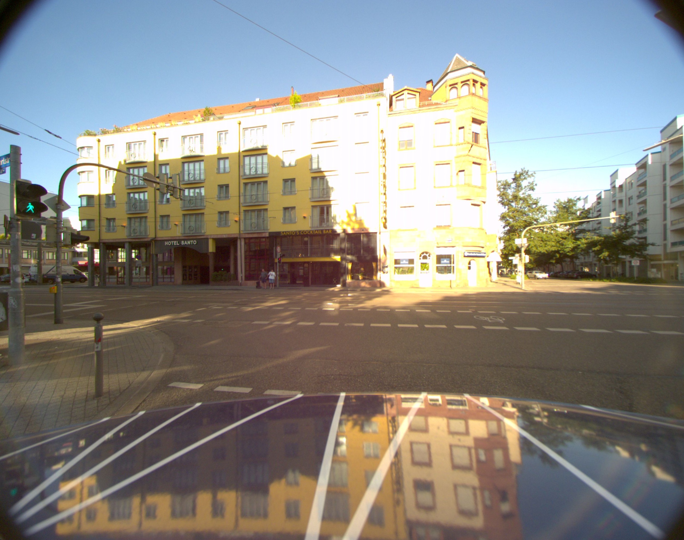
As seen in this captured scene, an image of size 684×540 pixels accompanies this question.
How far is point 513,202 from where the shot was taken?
4877 centimetres

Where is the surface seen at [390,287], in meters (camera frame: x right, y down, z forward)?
(4.22, 1.27, 21.26)

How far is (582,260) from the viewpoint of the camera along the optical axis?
6653cm

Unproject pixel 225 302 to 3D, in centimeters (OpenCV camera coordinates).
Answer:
(-628, 156, 1277)

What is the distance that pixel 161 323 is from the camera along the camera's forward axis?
7847 millimetres

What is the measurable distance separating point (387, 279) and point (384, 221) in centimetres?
506

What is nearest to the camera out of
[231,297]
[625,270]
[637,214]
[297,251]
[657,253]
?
[231,297]

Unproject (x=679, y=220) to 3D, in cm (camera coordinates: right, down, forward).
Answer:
(4029, -631, 2880)

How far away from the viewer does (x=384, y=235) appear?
69.9 feet

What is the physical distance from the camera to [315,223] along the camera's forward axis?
22282 millimetres

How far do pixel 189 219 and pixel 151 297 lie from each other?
1228 centimetres

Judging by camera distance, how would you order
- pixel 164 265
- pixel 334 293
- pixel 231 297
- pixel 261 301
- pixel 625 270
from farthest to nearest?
pixel 625 270
pixel 164 265
pixel 334 293
pixel 231 297
pixel 261 301

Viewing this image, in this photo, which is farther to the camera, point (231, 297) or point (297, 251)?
point (297, 251)

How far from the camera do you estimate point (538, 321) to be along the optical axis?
7.31 meters

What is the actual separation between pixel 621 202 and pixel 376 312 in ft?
214

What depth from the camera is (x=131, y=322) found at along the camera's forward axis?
26.8 ft

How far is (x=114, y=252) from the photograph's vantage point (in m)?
31.5

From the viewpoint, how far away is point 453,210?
2034 centimetres

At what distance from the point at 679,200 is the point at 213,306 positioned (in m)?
52.9

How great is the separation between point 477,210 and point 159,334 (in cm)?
2295

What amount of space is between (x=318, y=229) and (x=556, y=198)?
73.4 m

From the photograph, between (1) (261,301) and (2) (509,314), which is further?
(1) (261,301)

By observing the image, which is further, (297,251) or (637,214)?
(637,214)
